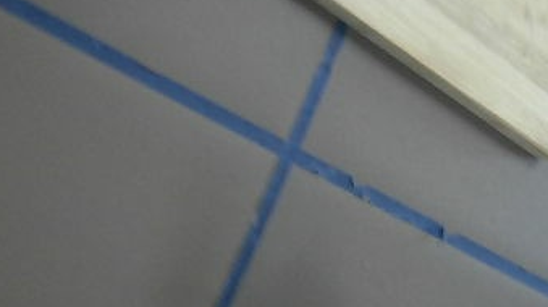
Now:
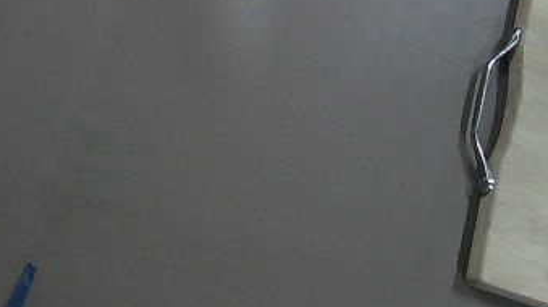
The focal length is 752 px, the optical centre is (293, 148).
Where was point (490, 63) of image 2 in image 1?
out of view
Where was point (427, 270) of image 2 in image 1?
out of view
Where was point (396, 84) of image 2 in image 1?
out of view
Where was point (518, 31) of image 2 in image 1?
out of view
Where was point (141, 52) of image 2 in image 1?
out of view
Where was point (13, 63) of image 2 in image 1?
out of view
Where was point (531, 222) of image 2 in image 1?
out of view
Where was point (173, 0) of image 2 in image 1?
out of view
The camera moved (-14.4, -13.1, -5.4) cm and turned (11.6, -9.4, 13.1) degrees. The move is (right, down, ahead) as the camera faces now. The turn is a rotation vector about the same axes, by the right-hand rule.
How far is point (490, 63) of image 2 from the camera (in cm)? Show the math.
In image 1: out of view, so can't triangulate
Depth: about 50.2 cm
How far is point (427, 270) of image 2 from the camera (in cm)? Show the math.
In image 1: out of view, so can't triangulate
Depth: about 46.5 cm
